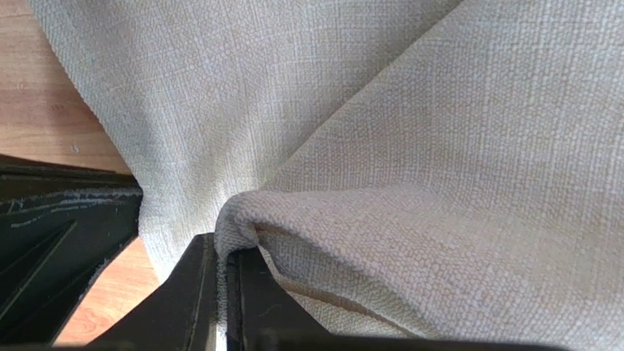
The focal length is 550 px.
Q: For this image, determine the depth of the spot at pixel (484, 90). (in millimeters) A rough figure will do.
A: 133 millimetres
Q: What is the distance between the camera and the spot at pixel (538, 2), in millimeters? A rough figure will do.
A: 122 millimetres
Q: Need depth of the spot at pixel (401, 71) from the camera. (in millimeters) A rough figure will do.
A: 136 millimetres
